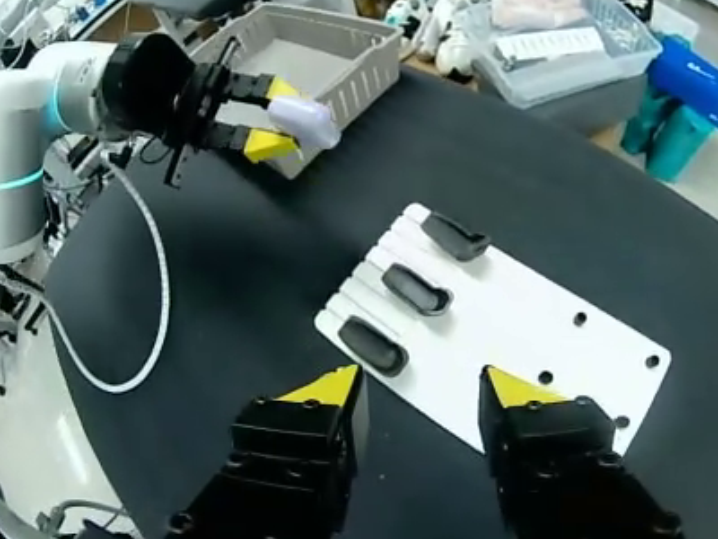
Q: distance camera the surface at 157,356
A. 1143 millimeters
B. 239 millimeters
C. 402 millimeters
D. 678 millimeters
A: C. 402 millimeters
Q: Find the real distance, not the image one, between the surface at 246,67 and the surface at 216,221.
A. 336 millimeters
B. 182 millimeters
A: A. 336 millimeters
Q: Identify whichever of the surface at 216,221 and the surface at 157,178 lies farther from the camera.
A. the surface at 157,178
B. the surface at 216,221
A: A. the surface at 157,178
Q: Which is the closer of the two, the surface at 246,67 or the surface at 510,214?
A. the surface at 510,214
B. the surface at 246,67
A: A. the surface at 510,214
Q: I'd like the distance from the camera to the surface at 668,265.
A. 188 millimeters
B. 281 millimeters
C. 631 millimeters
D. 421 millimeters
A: B. 281 millimeters
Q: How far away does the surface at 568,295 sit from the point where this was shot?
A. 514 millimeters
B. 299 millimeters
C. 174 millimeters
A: B. 299 millimeters
